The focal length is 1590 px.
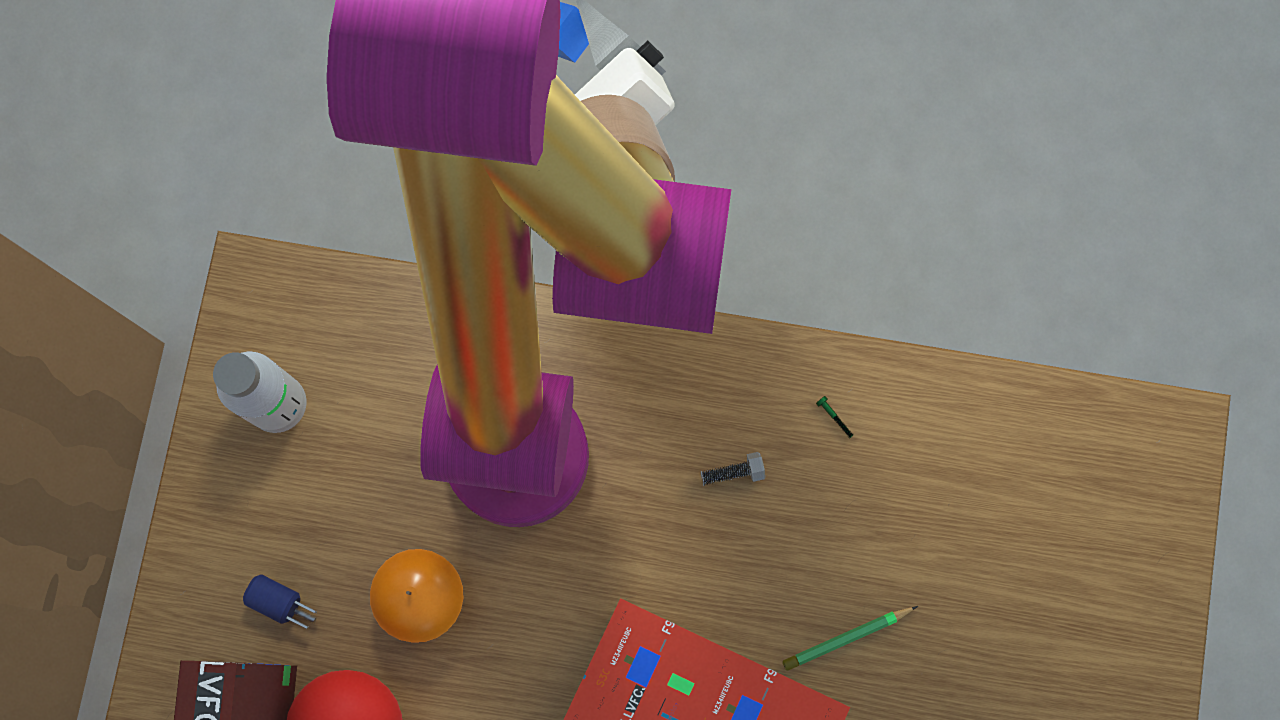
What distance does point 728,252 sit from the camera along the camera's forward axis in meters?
1.976

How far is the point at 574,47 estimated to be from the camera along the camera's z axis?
3.644 feet

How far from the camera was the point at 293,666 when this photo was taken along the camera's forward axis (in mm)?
1190

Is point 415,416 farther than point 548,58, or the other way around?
point 415,416

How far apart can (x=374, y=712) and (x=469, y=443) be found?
0.741 feet

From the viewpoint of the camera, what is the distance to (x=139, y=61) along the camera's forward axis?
2.038 metres

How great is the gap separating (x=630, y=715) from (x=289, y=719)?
244 millimetres

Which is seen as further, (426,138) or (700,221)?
(700,221)

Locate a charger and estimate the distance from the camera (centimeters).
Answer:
[275,601], 118.6 centimeters

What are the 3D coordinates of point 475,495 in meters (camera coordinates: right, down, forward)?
(-0.123, 0.101, 1.191)

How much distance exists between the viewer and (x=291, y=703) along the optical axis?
46.84 inches

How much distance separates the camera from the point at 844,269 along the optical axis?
6.461ft

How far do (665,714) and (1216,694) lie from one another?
970mm

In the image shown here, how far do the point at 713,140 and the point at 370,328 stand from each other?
0.849 m

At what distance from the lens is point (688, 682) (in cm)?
116.2

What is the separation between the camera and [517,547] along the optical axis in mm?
1217

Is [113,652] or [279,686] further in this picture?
[113,652]

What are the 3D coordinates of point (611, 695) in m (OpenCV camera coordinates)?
(-0.021, 0.244, 1.161)
